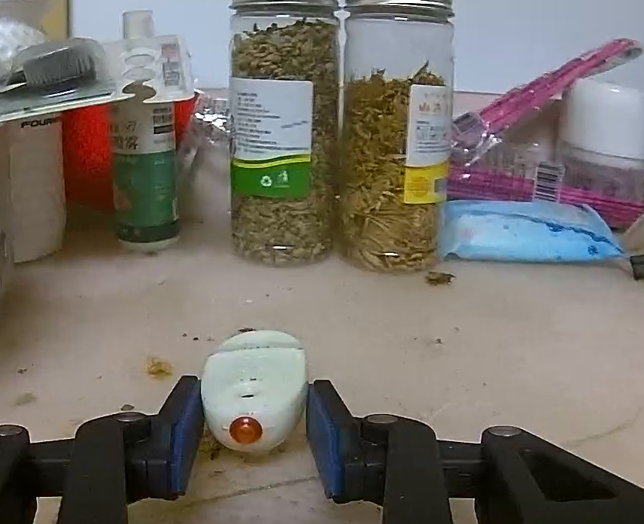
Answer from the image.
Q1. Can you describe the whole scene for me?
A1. Two black gripper arms with blue pads hold a rounded, pale green-white object on a beige surface scattered with bits of debris. Behind it stand two clear jars of dried plant material, with a green-and-white bottle to the left and a blue packet and pink packaging to the right. A plain pale wall is visible at the back.

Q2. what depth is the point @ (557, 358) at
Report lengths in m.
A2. 0.219

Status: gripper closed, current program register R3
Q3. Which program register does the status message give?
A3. Register R3

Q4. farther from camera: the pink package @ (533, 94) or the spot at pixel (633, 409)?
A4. pink package @ (533, 94)

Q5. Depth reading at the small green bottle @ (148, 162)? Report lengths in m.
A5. 0.309

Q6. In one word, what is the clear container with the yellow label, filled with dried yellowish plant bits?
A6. Jar

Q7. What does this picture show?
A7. A black gripper is closed around a small pale object with an orange-red dot, with jars and packages standing behind it on a light surface.

